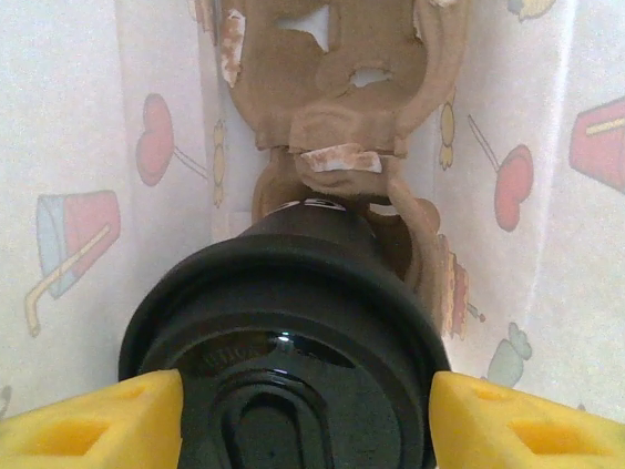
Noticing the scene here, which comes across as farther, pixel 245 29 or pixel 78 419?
pixel 245 29

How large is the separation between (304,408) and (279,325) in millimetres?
19

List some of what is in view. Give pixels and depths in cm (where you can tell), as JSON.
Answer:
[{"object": "takeout coffee", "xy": [280, 301], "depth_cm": 8.7}, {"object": "bag", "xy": [37, 135]}, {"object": "cup carrier", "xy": [336, 57], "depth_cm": 18.1}]

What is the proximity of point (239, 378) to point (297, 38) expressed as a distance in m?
0.144

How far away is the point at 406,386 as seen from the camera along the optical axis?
87 mm

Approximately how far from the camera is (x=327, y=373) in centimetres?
8.8

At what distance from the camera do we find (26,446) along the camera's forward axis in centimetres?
6.4

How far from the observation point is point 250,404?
0.091 meters

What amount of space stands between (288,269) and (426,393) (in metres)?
0.040

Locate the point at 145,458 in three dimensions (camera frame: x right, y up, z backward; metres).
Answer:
(-0.028, -0.038, -0.072)

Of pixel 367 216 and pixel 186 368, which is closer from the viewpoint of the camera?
pixel 186 368

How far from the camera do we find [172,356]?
0.290 feet

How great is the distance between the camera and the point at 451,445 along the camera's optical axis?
3.21 inches

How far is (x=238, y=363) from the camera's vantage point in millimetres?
89

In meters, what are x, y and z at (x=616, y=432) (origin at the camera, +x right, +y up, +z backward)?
(0.046, -0.030, -0.066)

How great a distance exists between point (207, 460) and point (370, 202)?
0.324ft

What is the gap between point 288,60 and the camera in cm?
17.9

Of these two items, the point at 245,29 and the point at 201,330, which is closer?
the point at 201,330
